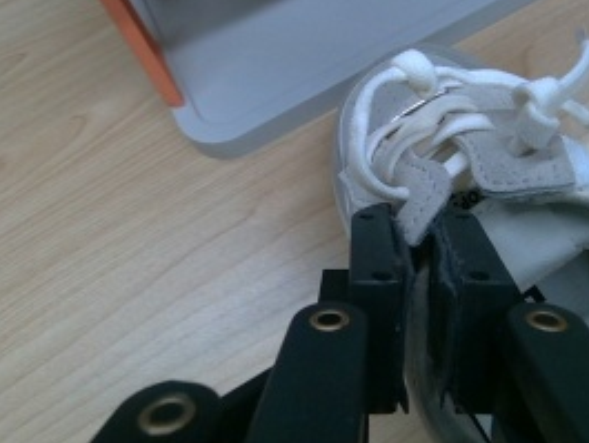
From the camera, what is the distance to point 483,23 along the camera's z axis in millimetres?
205

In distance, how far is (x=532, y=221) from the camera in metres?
0.112

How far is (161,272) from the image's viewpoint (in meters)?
0.200

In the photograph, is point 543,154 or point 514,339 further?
point 543,154

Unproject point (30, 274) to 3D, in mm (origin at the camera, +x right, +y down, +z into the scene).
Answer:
(-108, 22, 216)

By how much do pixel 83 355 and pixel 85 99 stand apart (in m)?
0.125

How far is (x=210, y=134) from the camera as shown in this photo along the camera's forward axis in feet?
0.682

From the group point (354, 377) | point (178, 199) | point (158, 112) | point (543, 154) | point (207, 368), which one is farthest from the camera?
point (158, 112)

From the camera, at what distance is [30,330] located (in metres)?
0.205

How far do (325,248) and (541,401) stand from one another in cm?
13.0

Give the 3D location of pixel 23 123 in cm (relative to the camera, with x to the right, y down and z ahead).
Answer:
(-13.0, -4.8, 25.4)

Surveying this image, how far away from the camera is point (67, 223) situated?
0.222m

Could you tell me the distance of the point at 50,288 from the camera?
0.211 metres

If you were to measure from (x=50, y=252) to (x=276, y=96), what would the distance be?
11.6 cm

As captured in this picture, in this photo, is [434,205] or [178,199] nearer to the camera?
[434,205]

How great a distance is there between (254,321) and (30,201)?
0.123 metres

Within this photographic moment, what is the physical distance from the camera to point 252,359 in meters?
0.176

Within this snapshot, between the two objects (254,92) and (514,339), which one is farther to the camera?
(254,92)

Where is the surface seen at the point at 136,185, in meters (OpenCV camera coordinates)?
(-0.067, -0.016, 0.221)

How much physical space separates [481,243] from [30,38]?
11.05 inches

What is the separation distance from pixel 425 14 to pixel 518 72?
4.9 centimetres

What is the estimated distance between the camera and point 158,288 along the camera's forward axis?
198 millimetres

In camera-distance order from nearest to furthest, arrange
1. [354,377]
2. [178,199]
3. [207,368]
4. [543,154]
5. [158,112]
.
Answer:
1. [354,377]
2. [543,154]
3. [207,368]
4. [178,199]
5. [158,112]
